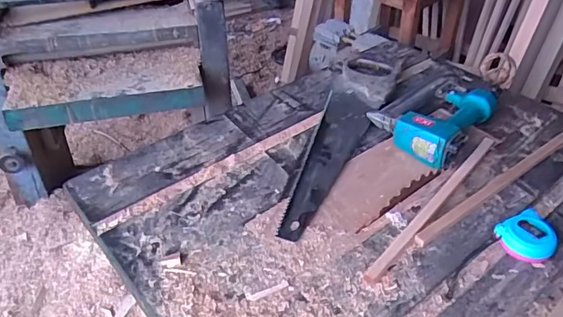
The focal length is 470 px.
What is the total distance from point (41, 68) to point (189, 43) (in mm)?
426

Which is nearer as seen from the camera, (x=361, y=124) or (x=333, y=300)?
(x=333, y=300)

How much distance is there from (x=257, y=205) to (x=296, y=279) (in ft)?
0.486

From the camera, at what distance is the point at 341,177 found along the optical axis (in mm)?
744

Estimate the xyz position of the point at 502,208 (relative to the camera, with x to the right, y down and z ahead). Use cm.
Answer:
(32.2, 7.2, 68.8)

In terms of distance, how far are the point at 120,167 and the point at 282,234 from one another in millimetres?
311

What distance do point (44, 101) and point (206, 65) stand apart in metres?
0.434

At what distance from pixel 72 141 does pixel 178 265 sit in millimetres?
1899

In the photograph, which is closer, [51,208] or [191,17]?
[191,17]

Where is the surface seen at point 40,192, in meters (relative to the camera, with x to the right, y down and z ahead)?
(-0.788, 0.113, 1.543)

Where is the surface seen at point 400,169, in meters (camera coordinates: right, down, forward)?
(0.191, 0.018, 0.758)

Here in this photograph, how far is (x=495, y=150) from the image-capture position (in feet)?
2.596

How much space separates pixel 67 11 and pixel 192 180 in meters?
0.888

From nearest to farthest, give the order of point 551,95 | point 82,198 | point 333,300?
point 333,300, point 82,198, point 551,95

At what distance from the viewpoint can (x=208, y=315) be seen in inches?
21.77

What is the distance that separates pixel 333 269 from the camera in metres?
0.605

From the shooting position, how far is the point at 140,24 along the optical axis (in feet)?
4.425

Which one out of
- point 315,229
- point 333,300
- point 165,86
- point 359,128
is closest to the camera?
point 333,300

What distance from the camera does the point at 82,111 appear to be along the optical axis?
125.2cm

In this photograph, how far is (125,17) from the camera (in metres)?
1.378

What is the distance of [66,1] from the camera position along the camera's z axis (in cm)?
131.7

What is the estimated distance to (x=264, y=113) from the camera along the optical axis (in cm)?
89.9

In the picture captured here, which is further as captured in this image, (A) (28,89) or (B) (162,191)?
(A) (28,89)
